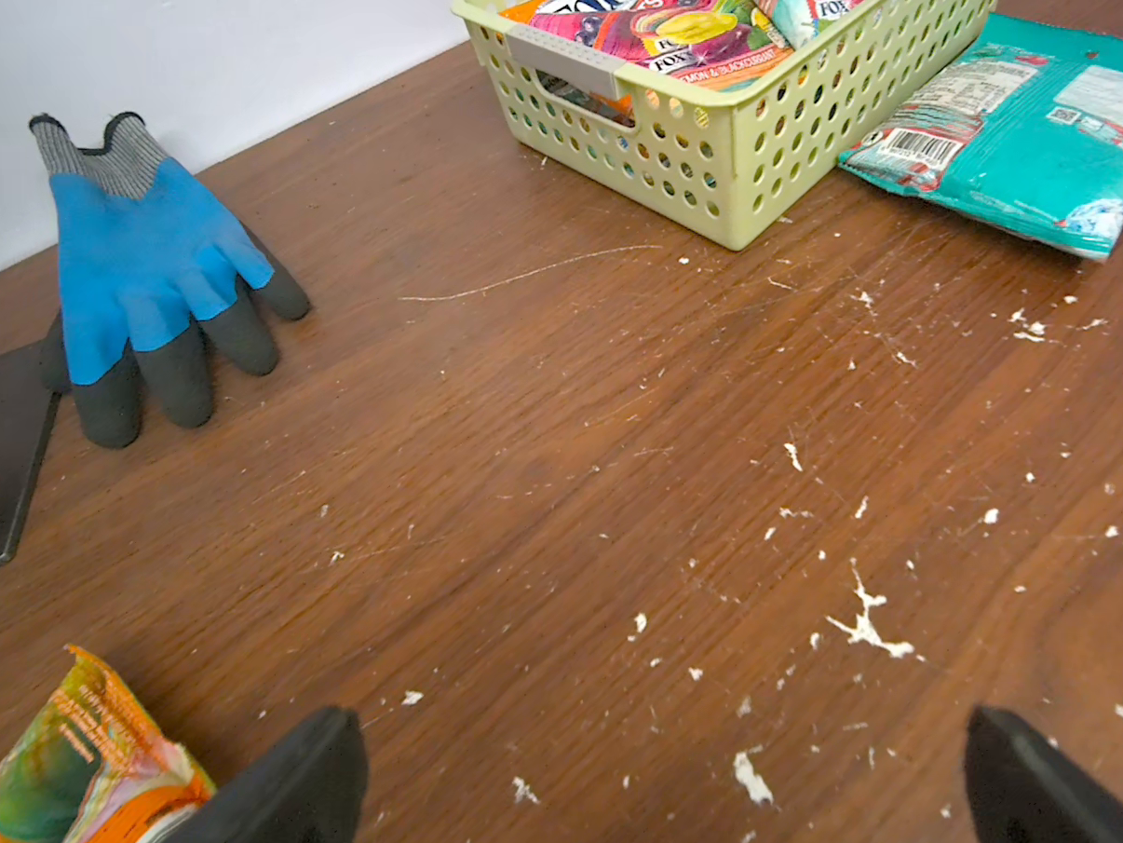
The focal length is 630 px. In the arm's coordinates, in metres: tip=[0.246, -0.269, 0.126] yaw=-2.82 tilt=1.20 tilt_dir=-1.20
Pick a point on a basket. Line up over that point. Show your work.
Basket: at (718, 159)
Spot straight below the gripper: (700, 838)
Gap right in the picture ~ 0.024 m
Gap up in the picture ~ 0.229 m
Picture right, in the arm's axes = (cos(yaw), sin(yaw)) = (cos(-2.82), sin(-2.82)) = (-0.949, -0.316)
Picture up, in the arm's axes = (-sin(yaw), cos(yaw)) = (0.316, -0.949)
Move = gap right * picture right + gap up * picture up = 0.024 * (-0.949, -0.316) + 0.229 * (0.316, -0.949) = (0.050, -0.225) m
New position = tip + move = (0.246, -0.269) + (0.050, -0.225) = (0.296, -0.494) m
Length of the move = sqrt(0.050**2 + (-0.225)**2) = 0.230 m
Lined up to begin with (within 0.02 m)? 0.230 >= 0.02, so no
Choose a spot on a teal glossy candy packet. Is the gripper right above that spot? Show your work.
Teal glossy candy packet: at (1047, 128)
Spot straight below the gripper: (700, 838)
Gap right in the picture ~ 0.186 m
Gap up in the picture ~ 0.262 m
Picture right, in the arm's axes = (cos(yaw), sin(yaw)) = (cos(-2.82), sin(-2.82)) = (-0.949, -0.316)
Picture up, in the arm's axes = (-sin(yaw), cos(yaw)) = (0.316, -0.949)
Move = gap right * picture right + gap up * picture up = 0.186 * (-0.949, -0.316) + 0.262 * (0.316, -0.949) = (-0.094, -0.307) m
New position = tip + move = (0.246, -0.269) + (-0.094, -0.307) = (0.152, -0.576) m
Length of the move = sqrt((-0.094)**2 + (-0.307)**2) = 0.321 m
Lined up (within 0.02 m)? 0.321 >= 0.02, so no
